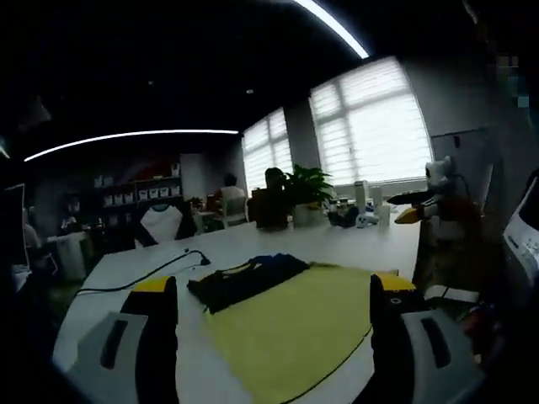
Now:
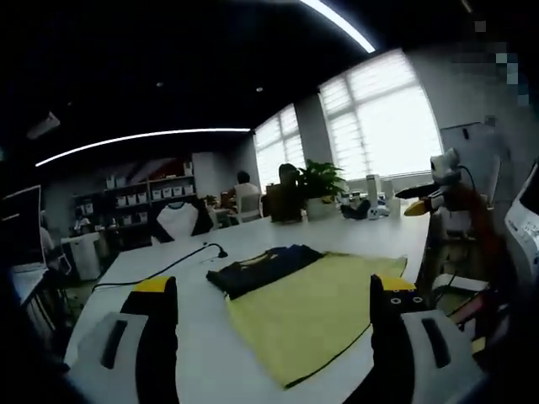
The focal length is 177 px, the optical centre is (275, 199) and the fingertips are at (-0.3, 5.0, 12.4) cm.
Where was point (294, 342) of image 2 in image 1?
[278, 363]
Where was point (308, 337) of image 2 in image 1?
[293, 358]
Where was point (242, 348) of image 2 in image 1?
[223, 370]
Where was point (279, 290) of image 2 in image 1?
[262, 304]
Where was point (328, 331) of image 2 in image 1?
[314, 351]
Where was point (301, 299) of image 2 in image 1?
[286, 315]
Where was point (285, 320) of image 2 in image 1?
[268, 338]
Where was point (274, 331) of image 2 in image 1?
[258, 350]
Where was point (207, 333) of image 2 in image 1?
[187, 350]
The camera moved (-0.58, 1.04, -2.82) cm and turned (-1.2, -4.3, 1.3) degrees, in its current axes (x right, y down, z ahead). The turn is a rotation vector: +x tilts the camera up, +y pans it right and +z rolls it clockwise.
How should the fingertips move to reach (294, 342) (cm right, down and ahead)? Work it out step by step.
Match in image 1: (278, 363)
Lens distortion: too large to triangulate
Depth by eye ~ 19.1 cm
Right of the camera ~ 2.7 cm
Down from the camera ~ 20.3 cm
Offset = (right, down, depth) - fingertips = (2.7, 20.3, 19.1) - (-0.3, 5.0, 12.4) = (3.0, 15.3, 6.7) cm
Is that point where the fingertips would close? no
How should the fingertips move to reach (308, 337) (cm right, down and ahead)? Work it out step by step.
Match in image 1: (293, 358)
Lens distortion: too large to triangulate
Depth by eye ~ 19.7 cm
Right of the camera ~ 4.8 cm
Down from the camera ~ 20.0 cm
Offset = (right, down, depth) - fingertips = (4.8, 20.0, 19.7) - (-0.3, 5.0, 12.4) = (5.1, 15.0, 7.3) cm
Is that point where the fingertips would close? no
